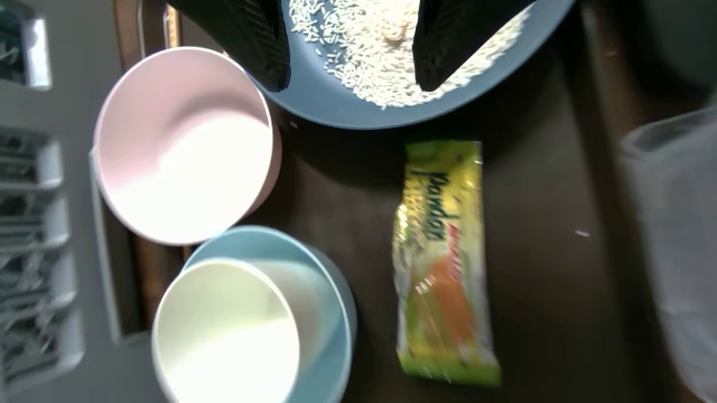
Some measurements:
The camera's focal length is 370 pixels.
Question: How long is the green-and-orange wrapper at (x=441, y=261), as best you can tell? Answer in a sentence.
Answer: The estimate for the length of the green-and-orange wrapper at (x=441, y=261) is 140 millimetres.

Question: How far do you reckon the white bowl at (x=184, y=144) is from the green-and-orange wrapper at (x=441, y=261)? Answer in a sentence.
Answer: The actual distance between the white bowl at (x=184, y=144) and the green-and-orange wrapper at (x=441, y=261) is close to 203 millimetres.

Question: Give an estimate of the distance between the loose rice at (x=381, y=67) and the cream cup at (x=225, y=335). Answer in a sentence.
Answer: The 3D distance between the loose rice at (x=381, y=67) and the cream cup at (x=225, y=335) comes to 181 millimetres.

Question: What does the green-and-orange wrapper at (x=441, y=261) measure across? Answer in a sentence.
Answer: To fit around the green-and-orange wrapper at (x=441, y=261), the fingers should spread 50 millimetres.

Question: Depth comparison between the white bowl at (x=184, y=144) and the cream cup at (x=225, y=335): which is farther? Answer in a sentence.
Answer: Of the white bowl at (x=184, y=144) and the cream cup at (x=225, y=335), the one sitting further away is the white bowl.

